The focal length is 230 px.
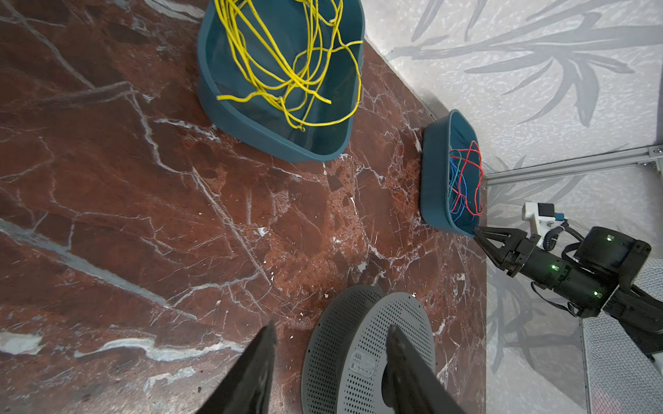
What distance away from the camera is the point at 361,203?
1.230ft

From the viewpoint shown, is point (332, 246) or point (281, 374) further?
point (332, 246)

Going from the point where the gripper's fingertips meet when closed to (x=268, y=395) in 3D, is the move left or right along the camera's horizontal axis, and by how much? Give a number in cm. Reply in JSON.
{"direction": "left", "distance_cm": 2.2}

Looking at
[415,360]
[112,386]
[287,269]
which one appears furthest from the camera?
[287,269]

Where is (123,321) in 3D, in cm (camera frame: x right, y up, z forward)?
(-16.6, -8.6, 18.6)

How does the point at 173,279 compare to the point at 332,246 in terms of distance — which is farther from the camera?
the point at 332,246

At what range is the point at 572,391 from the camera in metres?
0.575

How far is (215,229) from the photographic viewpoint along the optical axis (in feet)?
0.772

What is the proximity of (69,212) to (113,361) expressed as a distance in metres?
0.112

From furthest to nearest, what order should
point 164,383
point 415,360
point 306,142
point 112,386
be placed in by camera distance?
1. point 306,142
2. point 164,383
3. point 112,386
4. point 415,360

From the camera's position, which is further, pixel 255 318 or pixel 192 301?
pixel 255 318

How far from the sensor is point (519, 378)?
651 mm

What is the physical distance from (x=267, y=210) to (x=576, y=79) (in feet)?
2.130

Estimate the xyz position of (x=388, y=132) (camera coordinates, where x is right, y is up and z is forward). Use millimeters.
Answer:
(110, 130, 441)

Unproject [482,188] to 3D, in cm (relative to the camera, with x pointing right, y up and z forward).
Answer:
(49.9, 5.4, 76.0)

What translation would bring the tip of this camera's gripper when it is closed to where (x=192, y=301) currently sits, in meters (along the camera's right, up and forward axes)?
(-0.128, -0.033, 0.123)

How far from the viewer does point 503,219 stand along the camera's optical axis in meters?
0.794

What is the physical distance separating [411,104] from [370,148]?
186 mm

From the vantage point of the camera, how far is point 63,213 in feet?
0.558

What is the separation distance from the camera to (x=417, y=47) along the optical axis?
462 millimetres

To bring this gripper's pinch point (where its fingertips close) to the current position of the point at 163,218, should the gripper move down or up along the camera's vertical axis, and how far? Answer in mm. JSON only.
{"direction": "up", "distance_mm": 41}

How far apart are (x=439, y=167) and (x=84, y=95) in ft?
1.619

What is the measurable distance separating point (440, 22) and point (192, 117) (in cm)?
44.2

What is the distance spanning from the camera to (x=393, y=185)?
0.439 meters

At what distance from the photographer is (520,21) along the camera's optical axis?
393mm

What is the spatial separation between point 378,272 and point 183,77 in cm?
35.5

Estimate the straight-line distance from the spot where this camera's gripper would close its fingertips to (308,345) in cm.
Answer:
22.9
